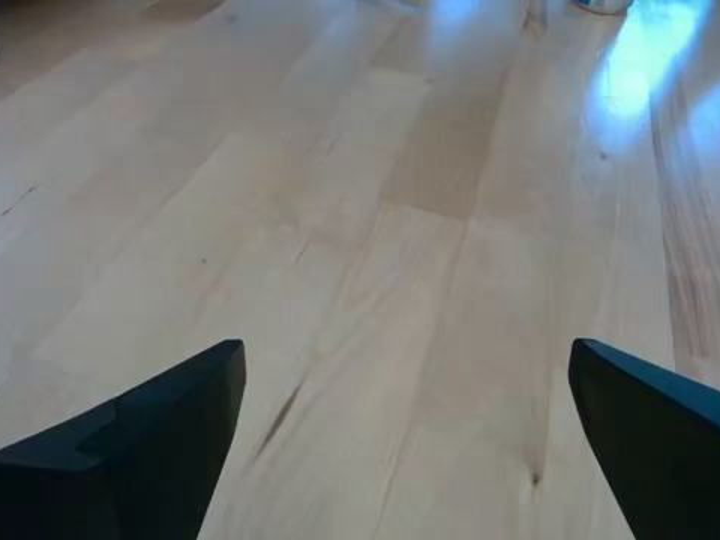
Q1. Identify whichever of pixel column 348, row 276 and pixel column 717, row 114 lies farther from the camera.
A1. pixel column 717, row 114

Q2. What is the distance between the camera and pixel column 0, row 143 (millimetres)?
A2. 258

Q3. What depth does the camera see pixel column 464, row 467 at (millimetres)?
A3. 163

